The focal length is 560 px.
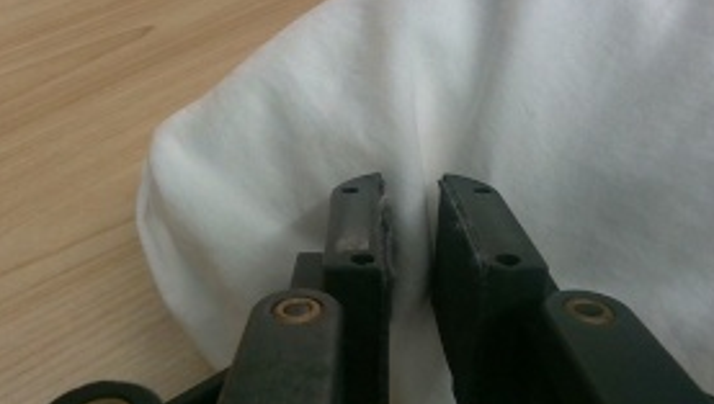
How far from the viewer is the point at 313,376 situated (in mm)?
60

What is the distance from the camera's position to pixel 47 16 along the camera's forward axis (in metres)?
0.208

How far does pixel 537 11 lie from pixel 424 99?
1.18 inches

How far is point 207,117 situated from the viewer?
4.43 inches

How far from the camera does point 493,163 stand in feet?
0.360

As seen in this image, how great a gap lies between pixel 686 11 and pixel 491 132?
0.054 m

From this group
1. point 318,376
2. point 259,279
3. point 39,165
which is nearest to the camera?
point 318,376

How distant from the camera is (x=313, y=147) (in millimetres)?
106

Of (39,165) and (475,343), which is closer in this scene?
(475,343)

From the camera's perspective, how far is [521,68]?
111 millimetres

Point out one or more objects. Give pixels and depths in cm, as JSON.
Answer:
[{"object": "cloth", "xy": [648, 91], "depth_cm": 11.3}]

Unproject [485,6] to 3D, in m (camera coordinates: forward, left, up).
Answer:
(0.118, -0.027, 0.041)

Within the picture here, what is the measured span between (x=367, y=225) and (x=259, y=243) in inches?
1.04

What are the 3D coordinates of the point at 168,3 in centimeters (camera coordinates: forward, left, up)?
(21.7, 7.3, 7.7)

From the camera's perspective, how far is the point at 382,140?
4.11 inches

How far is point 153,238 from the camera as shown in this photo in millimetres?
115

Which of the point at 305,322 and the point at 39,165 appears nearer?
the point at 305,322

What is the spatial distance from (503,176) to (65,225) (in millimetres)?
126
